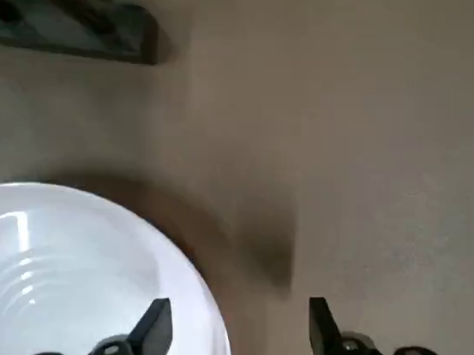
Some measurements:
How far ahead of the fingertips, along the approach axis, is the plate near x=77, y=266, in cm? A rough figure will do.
2 cm
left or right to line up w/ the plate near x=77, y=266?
Left
